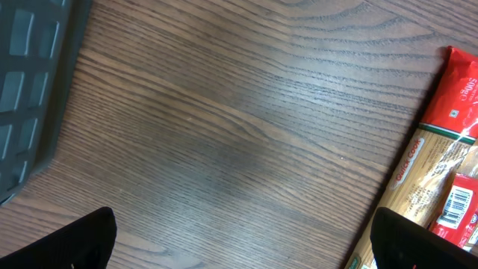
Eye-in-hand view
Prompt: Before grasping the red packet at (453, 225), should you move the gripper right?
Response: Yep

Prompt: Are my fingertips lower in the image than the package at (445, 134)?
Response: Yep

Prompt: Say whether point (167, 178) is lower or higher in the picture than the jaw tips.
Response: Higher

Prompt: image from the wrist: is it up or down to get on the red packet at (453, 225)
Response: Down

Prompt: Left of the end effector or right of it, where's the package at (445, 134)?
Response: Right

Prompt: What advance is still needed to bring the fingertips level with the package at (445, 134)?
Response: 10.5 cm

